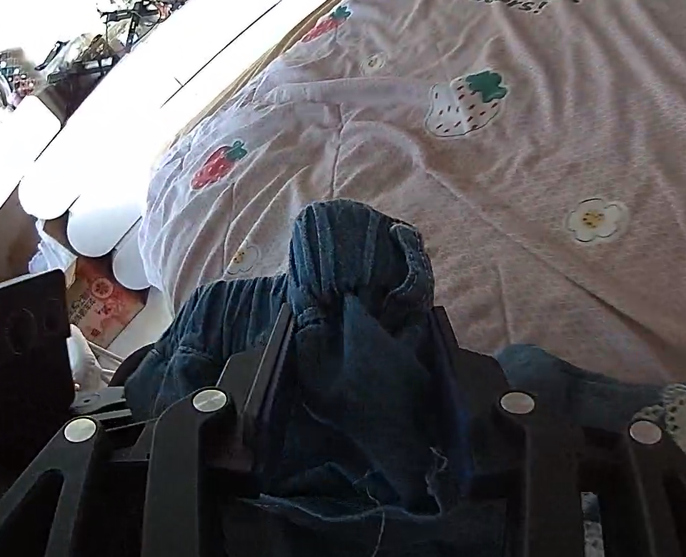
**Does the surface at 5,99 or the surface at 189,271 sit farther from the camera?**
the surface at 5,99

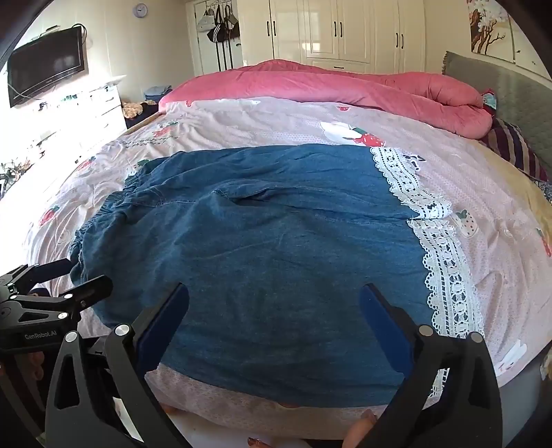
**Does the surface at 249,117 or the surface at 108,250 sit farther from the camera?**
the surface at 249,117

